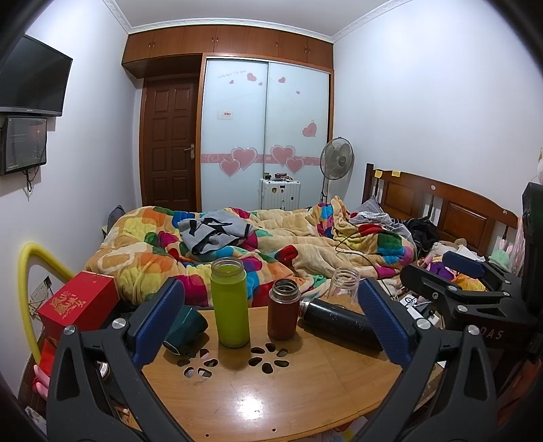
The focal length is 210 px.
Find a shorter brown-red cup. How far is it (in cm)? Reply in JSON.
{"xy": [283, 314], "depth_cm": 35.8}
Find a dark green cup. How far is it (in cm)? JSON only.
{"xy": [185, 328], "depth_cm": 32.2}
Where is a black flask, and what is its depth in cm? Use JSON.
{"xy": [339, 324], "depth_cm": 36.8}
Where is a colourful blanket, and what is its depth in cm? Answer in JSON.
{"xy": [271, 245], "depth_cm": 94.8}
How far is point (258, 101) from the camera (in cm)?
207.0
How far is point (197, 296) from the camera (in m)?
0.600
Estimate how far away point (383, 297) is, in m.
0.091
